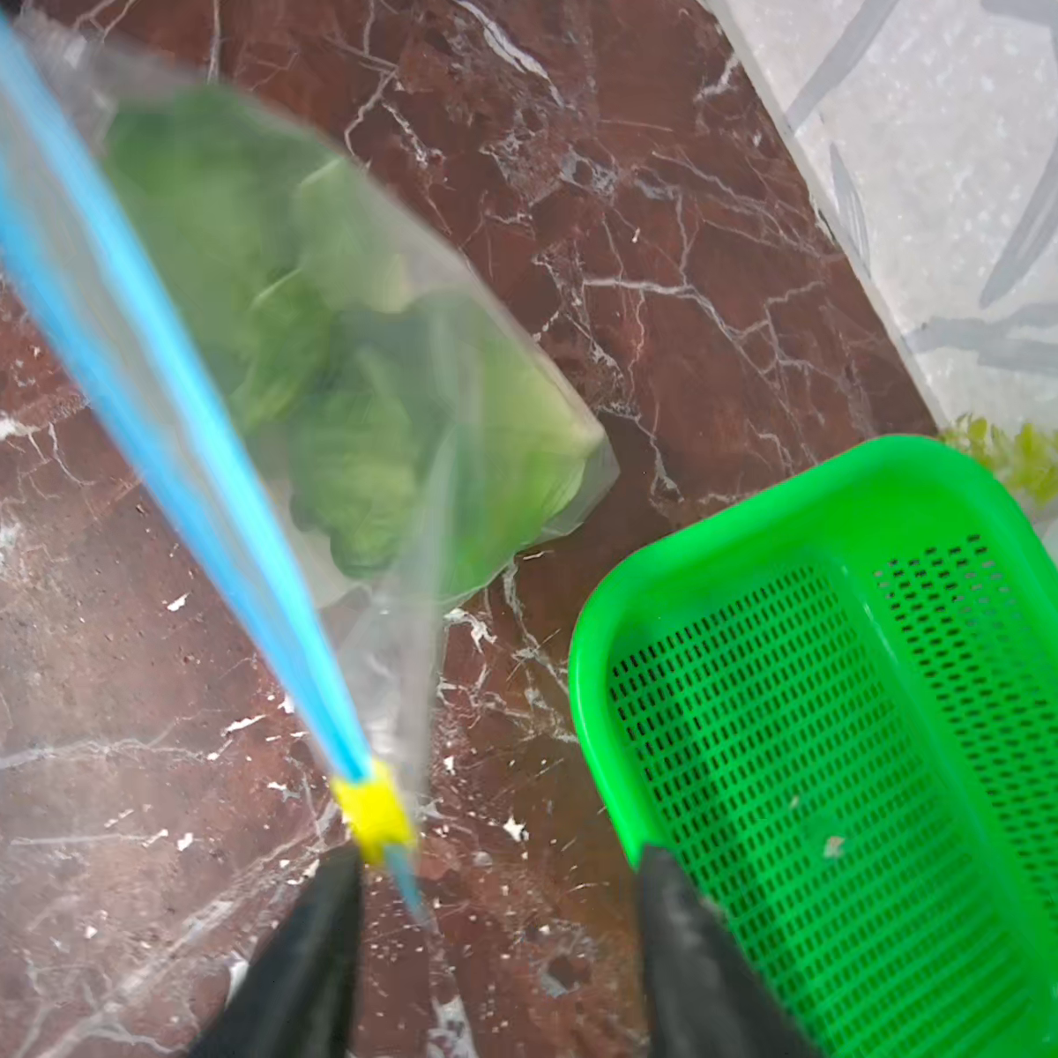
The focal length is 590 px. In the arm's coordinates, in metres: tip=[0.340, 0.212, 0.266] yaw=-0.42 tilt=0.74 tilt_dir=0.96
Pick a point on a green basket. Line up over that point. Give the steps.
Green basket: pixel (857, 714)
Where the gripper would land: (422, 753)
Offset right in the picture ≈ 0.273 m
Offset up in the picture ≈ 0.021 m
Picture right, in the arm's axes = (cos(yaw), sin(yaw)) = (cos(-0.42), sin(-0.42)) = (0.913, -0.408)
Picture up, in the arm's axes = (-sin(yaw), cos(yaw)) = (0.408, 0.913)
Move = offset right × picture right + offset up × picture up = 0.273 × (0.913, -0.408) + 0.021 × (0.408, 0.913) = (0.258, -0.092) m
Goal = tip + move = (0.340, 0.212) + (0.258, -0.092) = (0.598, 0.120) m
Length of the move = √(0.258² + (-0.092)²) = 0.274 m
Already lined up (within 0.02 m)? 0.274 ≥ 0.02, so no
